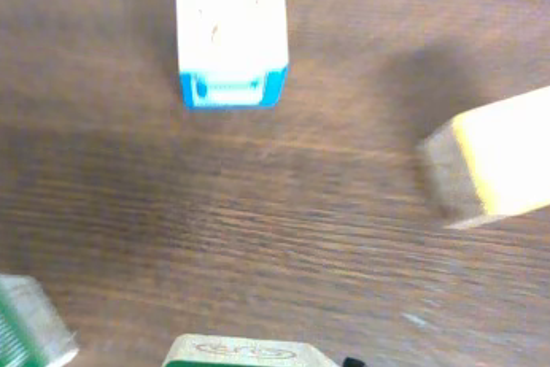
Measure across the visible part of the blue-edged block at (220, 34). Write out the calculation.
Actual span: about 3.1 cm
Opposite edges: (177, 36), (287, 31)
Apparent span = sqrt((287 - 177)^2 + (36 - 31)^2) = 110 px
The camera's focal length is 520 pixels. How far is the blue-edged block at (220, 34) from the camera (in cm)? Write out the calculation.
Distance = focal length * actual span / apparent span = 520 * 3.1 / 110 = 14.7 cm
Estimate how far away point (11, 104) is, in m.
0.175
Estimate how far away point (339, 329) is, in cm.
16.5
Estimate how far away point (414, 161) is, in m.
0.172
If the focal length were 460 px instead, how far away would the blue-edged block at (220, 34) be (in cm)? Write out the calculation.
Distance = focal length * actual span / apparent span = 460 * 3.1 / 110 = 13.0 cm
